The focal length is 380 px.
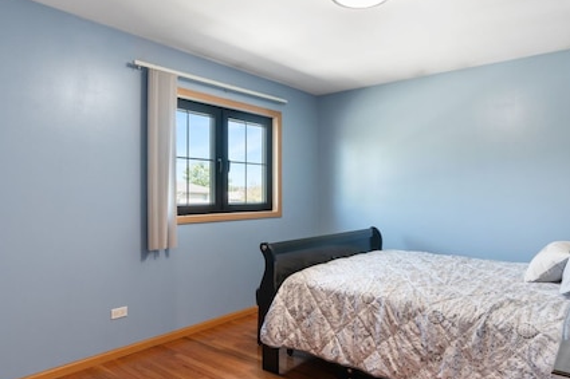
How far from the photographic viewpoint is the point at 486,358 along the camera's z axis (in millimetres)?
1696

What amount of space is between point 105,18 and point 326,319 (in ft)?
8.40

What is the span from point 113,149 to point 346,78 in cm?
237

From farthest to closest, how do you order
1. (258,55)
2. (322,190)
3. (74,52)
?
(322,190) → (258,55) → (74,52)

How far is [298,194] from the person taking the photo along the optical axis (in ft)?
14.9

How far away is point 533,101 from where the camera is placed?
10.4 feet

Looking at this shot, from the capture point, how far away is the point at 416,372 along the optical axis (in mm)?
1919

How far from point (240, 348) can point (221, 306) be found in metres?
0.71

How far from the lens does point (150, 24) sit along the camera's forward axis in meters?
2.93

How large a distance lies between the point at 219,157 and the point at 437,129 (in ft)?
7.18

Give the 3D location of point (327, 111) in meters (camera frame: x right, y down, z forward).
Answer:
(0.55, -0.95, 4.75)

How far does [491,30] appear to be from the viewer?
273 centimetres

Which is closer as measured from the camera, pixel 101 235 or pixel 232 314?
pixel 101 235

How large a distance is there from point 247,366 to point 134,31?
2.62m

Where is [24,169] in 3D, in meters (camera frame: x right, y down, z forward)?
(-1.63, -0.12, 2.61)

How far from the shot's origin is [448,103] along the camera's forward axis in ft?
12.0

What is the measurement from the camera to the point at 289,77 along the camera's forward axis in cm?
410

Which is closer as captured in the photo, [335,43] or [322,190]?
[335,43]

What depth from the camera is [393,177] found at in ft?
13.4

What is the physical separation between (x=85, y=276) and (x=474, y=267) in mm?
2847

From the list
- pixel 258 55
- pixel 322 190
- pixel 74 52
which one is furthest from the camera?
pixel 322 190

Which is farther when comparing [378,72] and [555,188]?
[378,72]

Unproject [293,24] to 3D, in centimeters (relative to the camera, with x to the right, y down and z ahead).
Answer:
(7, -119, 283)
